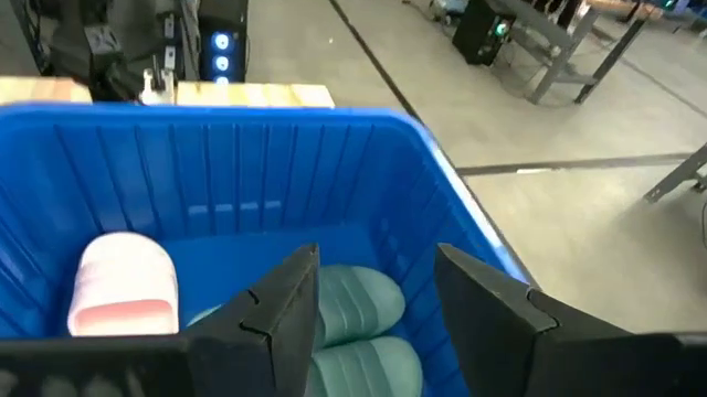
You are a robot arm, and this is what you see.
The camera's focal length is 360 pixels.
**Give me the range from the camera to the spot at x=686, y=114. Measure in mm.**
Around 3644 mm.

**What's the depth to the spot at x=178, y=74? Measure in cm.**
Around 169.3 cm.

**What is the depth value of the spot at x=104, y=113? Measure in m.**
Around 0.336 m.

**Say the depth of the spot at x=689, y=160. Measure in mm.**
Around 2273 mm.

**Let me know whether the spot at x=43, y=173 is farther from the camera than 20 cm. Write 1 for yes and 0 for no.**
1

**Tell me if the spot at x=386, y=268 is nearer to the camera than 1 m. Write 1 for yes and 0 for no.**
1

